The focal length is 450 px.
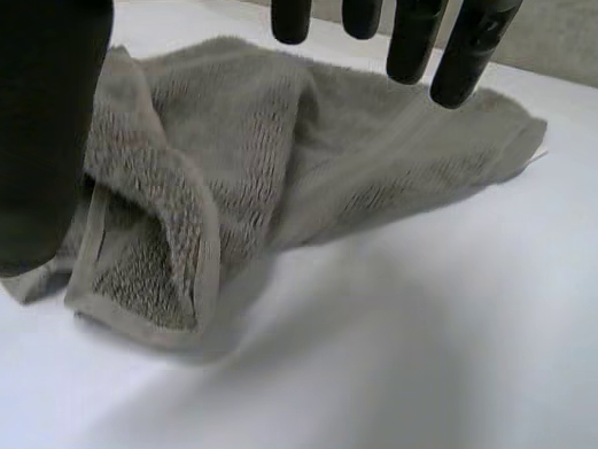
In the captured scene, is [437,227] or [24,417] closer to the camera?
[24,417]

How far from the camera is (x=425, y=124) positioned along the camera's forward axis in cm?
34.9

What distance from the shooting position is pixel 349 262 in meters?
0.231

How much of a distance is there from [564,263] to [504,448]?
4.97 inches

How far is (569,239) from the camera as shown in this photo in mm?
268

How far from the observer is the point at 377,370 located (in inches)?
7.08

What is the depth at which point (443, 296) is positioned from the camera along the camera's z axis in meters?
0.218

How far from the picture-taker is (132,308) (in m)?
0.175

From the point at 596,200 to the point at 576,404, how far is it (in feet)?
0.611

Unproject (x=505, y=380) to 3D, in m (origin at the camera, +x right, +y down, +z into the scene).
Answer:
(0.080, 0.061, 0.183)

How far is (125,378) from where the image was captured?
0.162 metres

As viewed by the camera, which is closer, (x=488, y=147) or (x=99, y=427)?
(x=99, y=427)

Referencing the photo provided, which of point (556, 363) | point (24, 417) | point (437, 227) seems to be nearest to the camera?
point (24, 417)

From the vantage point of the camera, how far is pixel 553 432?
6.64 inches

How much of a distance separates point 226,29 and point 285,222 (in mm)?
504

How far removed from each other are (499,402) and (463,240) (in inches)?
3.95

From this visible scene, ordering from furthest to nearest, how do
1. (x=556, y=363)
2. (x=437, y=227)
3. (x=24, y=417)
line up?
1. (x=437, y=227)
2. (x=556, y=363)
3. (x=24, y=417)

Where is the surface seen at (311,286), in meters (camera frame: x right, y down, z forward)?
(0.006, 0.029, 0.214)

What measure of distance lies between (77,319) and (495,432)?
0.535 feet

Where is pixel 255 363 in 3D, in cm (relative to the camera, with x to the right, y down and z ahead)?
(-1.7, 5.3, 17.6)

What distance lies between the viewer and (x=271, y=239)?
0.236 metres

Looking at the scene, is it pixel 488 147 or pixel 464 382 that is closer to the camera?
pixel 464 382

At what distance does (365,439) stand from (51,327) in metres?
0.126
